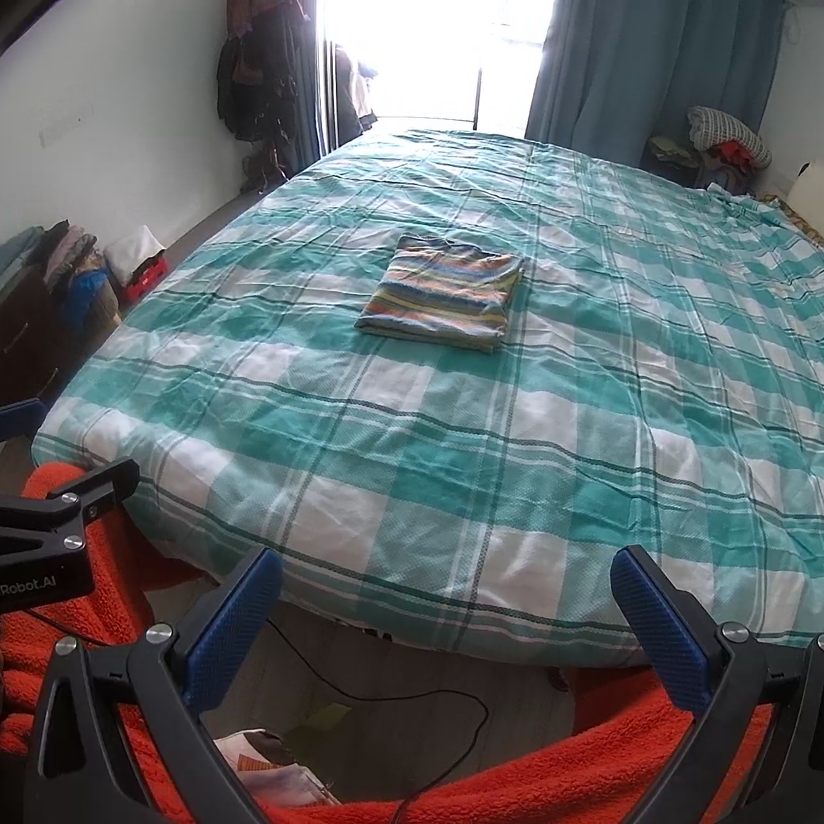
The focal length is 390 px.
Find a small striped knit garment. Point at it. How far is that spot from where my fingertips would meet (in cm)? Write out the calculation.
Where the fingertips would meet: pixel (445, 545), depth ≈ 12.9 cm
Small striped knit garment: pixel (439, 290), depth ≈ 55.3 cm
Forward = object depth - fingertip depth = 55.3 - 12.9 = 42.4 cm
Right of the fingertips ≈ -0.5 cm
Down from the fingertips ≈ -25.3 cm
Distance = sqrt(forward^2 + right^2 + down^2) = sqrt(42.4^2 + (-0.5)^2 + (-25.3)^2) = 49.4 cm
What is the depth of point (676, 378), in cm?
50.2
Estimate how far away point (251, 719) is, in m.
0.577
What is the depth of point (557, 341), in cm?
51.5
